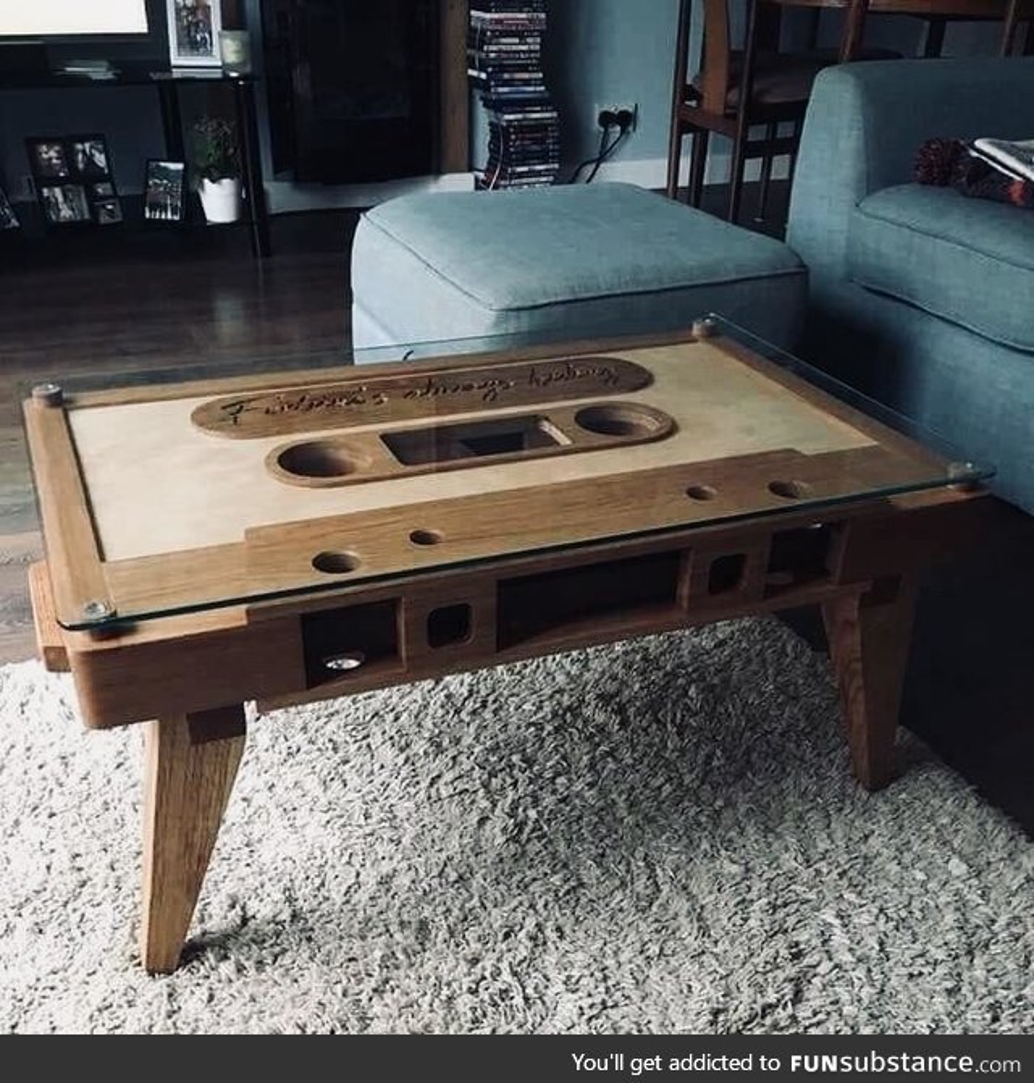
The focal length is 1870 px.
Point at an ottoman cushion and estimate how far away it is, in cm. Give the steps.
Pixel: (563, 265)
Endpoints: (353, 262), (805, 272)
Apparent size = sqrt((805 - 353)^2 + (272 - 262)^2) = 452 px
Actual size ≈ 76.3 cm
Distance from the camera = focal length * actual size / apparent size = 1870 * 76.3 / 452 = 315.7 cm
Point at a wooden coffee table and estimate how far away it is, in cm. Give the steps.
Pixel: (458, 539)
Endpoints: (37, 597), (981, 474)
Apparent size = sqrt((981 - 37)^2 + (597 - 474)^2) = 952 px
Actual size ≈ 111.2 cm
Distance from the camera = focal length * actual size / apparent size = 1870 * 111.2 / 952 = 218.4 cm
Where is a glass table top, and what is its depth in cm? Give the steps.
Pixel: (437, 463)
Endpoints: (41, 495), (986, 471)
Apparent size = sqrt((986 - 41)^2 + (495 - 471)^2) = 945 px
Actual size ≈ 114.2 cm
Distance from the camera = focal length * actual size / apparent size = 1870 * 114.2 / 945 = 226.0 cm
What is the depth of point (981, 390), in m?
3.182
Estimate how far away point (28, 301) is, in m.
4.536
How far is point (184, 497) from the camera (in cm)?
214.9
